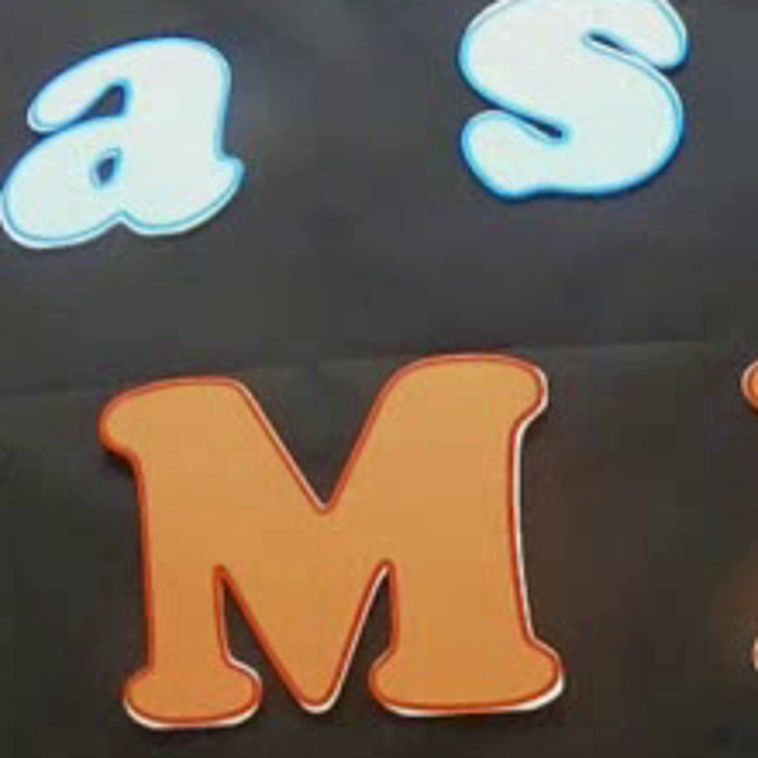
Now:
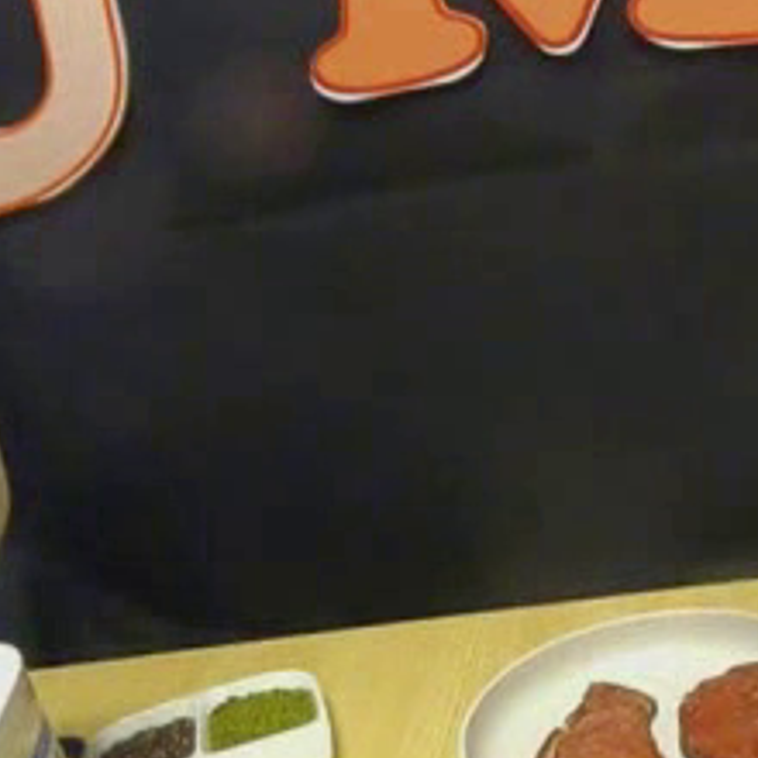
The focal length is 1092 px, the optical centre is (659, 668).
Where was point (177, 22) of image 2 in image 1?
[25, 608]
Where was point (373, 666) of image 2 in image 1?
out of view
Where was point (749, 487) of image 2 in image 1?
out of view
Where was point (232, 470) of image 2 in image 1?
out of view
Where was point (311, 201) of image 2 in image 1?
out of view
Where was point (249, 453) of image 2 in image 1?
out of view
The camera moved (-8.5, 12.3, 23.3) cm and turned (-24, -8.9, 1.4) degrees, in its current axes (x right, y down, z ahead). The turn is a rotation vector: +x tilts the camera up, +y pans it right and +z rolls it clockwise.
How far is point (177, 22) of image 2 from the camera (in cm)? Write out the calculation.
Match in image 1: (25, 608)
Lens distortion: too large to triangulate
Depth ≈ 57.7 cm
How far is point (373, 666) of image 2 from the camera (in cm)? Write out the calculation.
Match in image 1: out of view, so can't triangulate
Depth ≈ 69.4 cm
